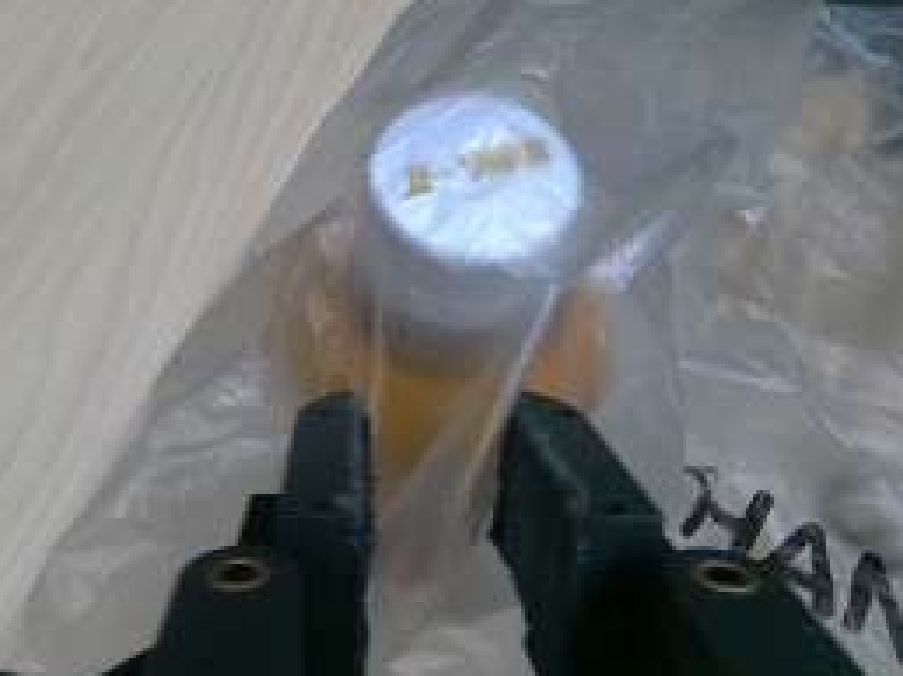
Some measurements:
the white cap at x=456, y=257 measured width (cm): 2.2
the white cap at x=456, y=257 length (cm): 3.2
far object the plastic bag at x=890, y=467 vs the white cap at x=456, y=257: plastic bag
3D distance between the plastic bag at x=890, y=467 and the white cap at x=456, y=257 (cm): 22.5
